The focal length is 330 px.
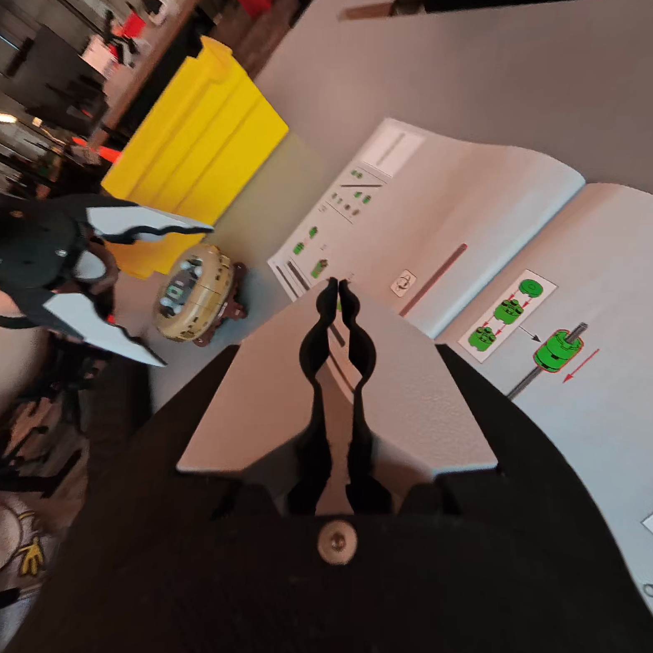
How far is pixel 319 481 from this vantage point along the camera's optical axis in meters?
0.21

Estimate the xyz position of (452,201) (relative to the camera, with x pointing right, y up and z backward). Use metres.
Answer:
(0.080, 0.079, -0.204)

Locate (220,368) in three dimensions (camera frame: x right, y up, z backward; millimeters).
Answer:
(-28, -11, -91)

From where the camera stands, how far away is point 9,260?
27.6 centimetres

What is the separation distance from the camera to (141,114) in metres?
1.36

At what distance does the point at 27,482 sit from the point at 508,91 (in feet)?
10.19

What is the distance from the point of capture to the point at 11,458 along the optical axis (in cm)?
276.7

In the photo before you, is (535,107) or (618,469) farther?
(535,107)

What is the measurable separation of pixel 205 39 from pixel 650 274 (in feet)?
1.92

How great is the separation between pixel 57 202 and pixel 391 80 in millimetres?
323

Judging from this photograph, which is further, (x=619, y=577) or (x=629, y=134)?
(x=629, y=134)

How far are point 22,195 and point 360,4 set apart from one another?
570.1 cm

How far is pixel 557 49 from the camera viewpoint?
0.669 ft

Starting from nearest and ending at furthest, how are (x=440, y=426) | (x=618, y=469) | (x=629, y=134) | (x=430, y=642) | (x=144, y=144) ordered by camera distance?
1. (x=430, y=642)
2. (x=440, y=426)
3. (x=618, y=469)
4. (x=629, y=134)
5. (x=144, y=144)

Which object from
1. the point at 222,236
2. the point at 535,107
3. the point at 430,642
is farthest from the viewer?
the point at 222,236

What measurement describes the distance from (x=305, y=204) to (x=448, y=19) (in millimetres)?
213

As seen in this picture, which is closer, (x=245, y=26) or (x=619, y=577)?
(x=619, y=577)

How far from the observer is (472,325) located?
0.18 meters

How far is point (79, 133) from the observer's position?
1543mm

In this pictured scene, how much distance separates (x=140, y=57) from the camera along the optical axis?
4.554 ft

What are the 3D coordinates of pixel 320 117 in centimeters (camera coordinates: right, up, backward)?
(-0.6, 24.7, -38.2)

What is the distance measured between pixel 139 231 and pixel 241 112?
0.19 m

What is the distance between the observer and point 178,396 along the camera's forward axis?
0.08 metres
